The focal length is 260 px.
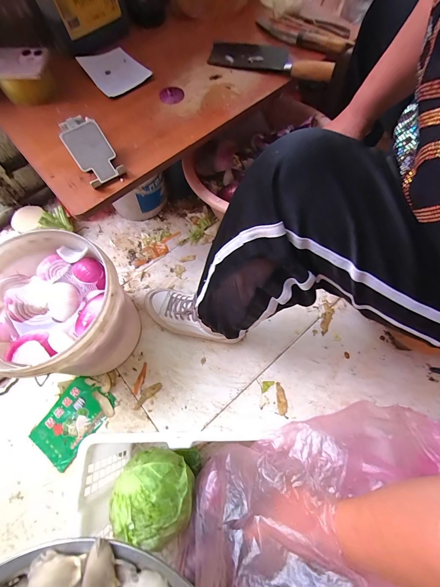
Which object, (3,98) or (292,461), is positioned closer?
(292,461)

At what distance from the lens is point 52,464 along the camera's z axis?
1.742 ft

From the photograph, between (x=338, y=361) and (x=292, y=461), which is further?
(x=338, y=361)

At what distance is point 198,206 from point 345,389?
24.49 inches

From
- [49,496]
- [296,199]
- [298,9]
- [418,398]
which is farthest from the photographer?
[298,9]

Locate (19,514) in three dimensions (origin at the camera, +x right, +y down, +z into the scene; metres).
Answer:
(-0.389, 0.429, 0.498)

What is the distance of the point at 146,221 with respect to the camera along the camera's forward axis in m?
0.758

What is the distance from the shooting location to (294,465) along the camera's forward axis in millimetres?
342

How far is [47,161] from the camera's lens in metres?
0.472

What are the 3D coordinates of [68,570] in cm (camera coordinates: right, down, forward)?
(-14.4, 26.4, 24.4)

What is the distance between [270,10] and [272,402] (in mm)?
952

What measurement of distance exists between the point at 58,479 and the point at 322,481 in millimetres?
519

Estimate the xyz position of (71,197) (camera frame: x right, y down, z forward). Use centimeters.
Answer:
(-26.1, -16.9, 45.2)

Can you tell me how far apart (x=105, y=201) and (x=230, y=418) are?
498 mm

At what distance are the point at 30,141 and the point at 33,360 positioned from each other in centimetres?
39.5

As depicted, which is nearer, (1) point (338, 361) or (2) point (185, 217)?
(1) point (338, 361)

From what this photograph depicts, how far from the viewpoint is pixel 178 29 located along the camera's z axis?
0.613m

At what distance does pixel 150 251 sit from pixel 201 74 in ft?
1.383

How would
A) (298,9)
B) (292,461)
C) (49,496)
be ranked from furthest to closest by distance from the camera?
(298,9), (49,496), (292,461)

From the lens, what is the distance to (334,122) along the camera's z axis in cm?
41.4

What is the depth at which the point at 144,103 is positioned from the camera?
0.517 m

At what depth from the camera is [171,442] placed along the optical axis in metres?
0.397

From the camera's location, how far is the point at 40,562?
0.823 ft
